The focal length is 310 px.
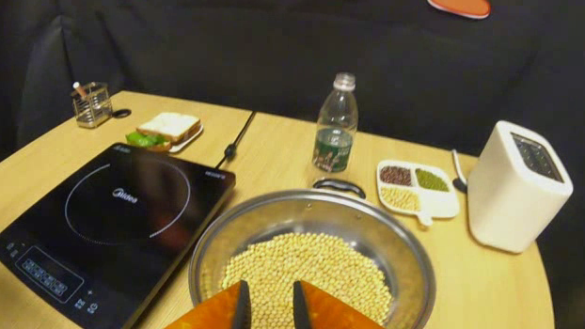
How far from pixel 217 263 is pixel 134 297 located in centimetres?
10.3

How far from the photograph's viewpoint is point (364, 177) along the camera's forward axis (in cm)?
54.9

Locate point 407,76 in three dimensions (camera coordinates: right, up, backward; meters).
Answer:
(0.283, 0.238, -0.663)

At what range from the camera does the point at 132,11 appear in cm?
62.4

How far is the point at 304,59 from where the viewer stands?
681mm

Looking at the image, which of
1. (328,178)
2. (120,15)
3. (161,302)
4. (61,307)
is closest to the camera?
(61,307)

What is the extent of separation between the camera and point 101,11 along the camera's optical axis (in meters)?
0.617

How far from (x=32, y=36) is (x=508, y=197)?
4.085 feet

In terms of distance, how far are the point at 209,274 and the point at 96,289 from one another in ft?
0.407

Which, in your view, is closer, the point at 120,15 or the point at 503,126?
the point at 503,126

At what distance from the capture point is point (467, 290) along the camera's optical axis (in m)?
0.324

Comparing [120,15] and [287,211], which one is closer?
[287,211]

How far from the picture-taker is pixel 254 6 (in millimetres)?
603

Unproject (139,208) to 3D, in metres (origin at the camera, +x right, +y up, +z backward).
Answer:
(-0.194, -0.065, -0.345)

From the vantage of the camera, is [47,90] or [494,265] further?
[47,90]

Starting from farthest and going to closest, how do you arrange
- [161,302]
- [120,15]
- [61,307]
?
[120,15], [161,302], [61,307]

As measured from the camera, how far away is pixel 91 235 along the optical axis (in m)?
0.290

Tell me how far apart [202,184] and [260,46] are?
17.57 inches

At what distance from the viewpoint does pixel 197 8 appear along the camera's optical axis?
0.614 metres

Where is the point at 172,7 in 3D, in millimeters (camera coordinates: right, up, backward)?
(-294, 447, -615)

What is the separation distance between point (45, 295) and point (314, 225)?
34.1cm

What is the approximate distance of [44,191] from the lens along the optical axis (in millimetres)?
389

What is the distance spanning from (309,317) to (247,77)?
70.8 centimetres
